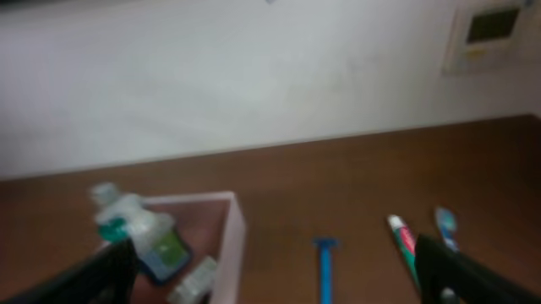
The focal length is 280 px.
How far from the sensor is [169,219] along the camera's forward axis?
1.379 ft

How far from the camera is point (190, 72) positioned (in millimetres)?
586

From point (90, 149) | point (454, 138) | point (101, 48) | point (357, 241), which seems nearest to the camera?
point (357, 241)

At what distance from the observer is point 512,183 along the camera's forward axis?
1.586 feet

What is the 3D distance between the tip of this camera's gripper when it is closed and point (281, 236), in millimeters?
402

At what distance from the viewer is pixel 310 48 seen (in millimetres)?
548

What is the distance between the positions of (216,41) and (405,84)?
0.41m

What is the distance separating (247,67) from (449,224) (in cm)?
46.4

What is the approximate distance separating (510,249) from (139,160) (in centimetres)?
78.7

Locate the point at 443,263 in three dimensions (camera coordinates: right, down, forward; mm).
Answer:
(48, 31, 74)

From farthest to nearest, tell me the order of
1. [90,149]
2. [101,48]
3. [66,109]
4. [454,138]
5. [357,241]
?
[90,149] → [66,109] → [454,138] → [101,48] → [357,241]

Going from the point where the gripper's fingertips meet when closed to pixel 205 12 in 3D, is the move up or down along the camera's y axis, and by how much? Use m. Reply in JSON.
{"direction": "up", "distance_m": 0.294}

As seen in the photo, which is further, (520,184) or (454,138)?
(454,138)

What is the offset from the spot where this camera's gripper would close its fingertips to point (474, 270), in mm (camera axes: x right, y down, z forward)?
(50, -6, -29)

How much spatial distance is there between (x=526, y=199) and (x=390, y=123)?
28.6 centimetres

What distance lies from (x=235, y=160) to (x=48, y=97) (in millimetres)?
455

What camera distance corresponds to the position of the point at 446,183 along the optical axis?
1.665 ft

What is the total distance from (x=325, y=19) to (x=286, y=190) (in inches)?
13.32

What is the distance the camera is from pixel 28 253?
1.785 feet

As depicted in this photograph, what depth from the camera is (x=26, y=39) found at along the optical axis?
0.55 metres

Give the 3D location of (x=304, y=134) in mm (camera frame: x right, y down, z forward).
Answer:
(91, -41, 684)

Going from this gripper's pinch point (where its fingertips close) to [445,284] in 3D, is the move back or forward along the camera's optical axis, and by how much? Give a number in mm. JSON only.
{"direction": "back", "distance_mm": 23}

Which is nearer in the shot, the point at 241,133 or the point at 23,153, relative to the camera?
the point at 241,133

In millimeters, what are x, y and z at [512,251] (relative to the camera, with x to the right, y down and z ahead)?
(354, 145, 393)

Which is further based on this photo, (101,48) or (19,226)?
(19,226)

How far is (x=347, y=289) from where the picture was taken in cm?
39.2

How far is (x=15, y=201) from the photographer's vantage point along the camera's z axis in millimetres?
688
